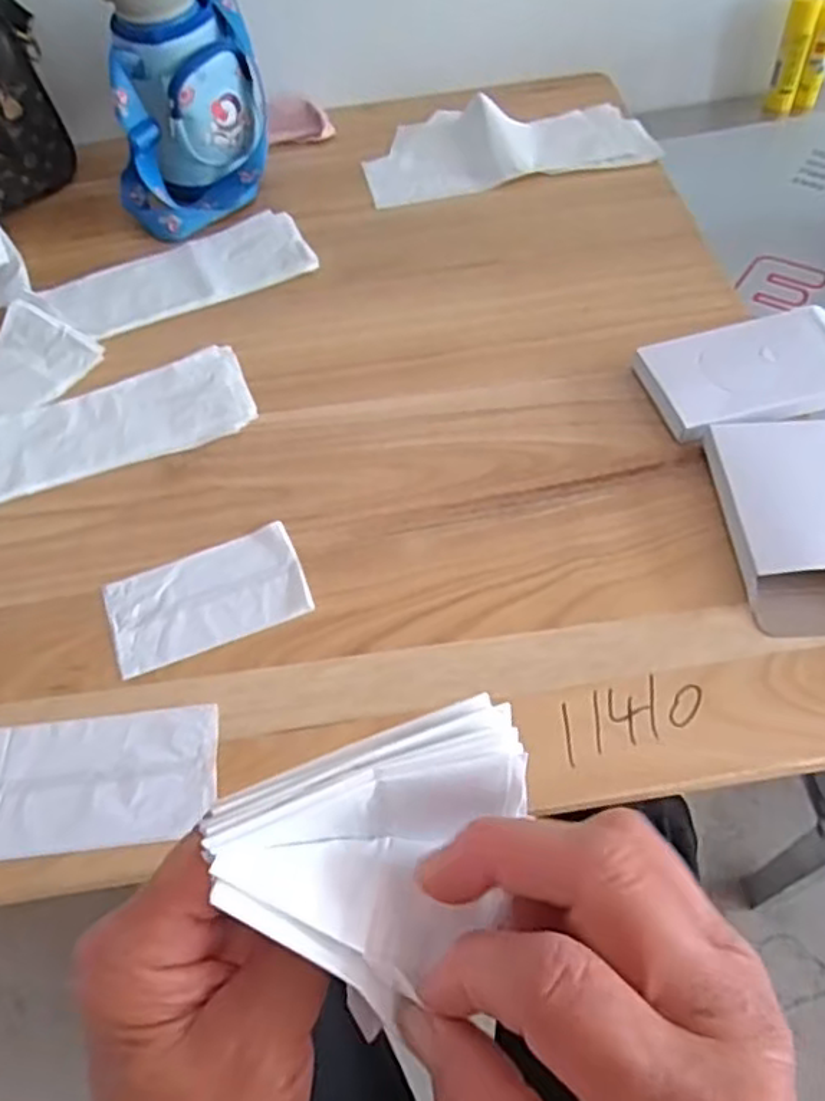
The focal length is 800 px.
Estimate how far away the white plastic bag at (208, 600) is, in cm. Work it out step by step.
Edges: (112, 635), (301, 565)
True size ≈ 13.1 cm
Size in the image = sqrt((301 - 112)^2 + (635 - 565)^2) = 202 px
Depth = focal length * true size / size in the image = 800 * 13.1 / 202 = 51.9 cm
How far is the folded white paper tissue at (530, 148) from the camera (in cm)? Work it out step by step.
Edges: (362, 169), (638, 122)
True size ≈ 27.5 cm
Size in the image = sqrt((638 - 362)^2 + (169 - 122)^2) = 280 px
Depth = focal length * true size / size in the image = 800 * 27.5 / 280 = 78.6 cm
